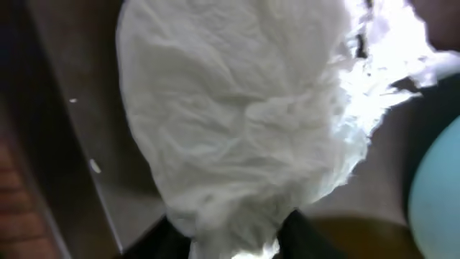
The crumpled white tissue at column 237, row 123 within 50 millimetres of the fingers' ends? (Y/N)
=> Y.
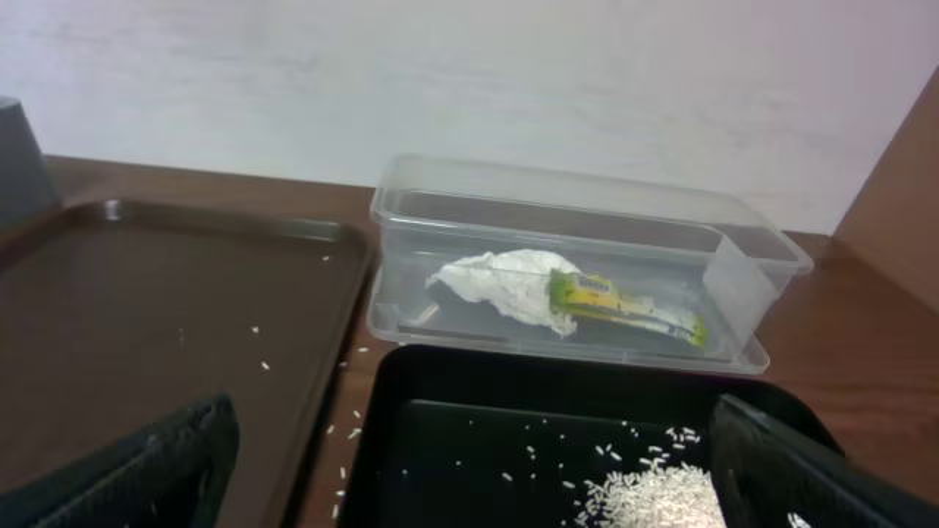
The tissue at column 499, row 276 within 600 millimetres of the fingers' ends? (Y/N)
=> Y.
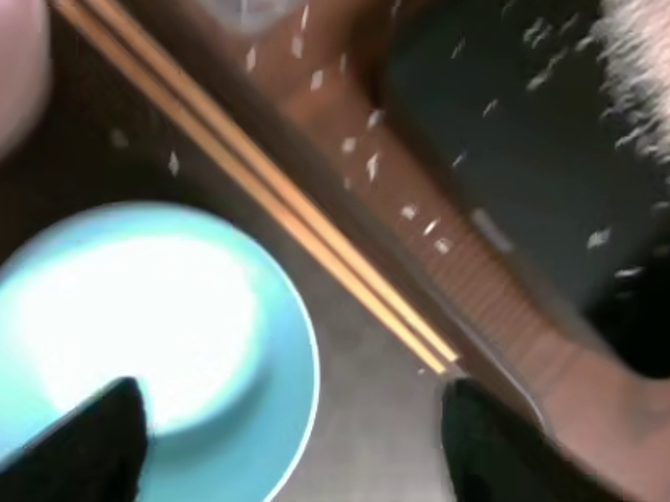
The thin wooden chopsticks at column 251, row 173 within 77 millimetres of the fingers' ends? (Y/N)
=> N.
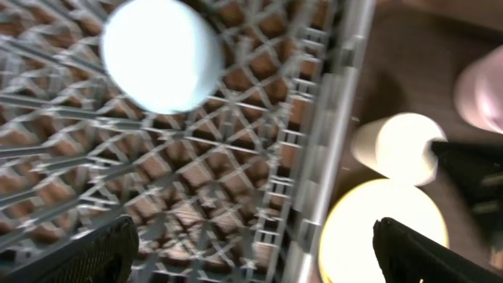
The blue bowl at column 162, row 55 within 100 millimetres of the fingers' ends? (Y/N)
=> N.
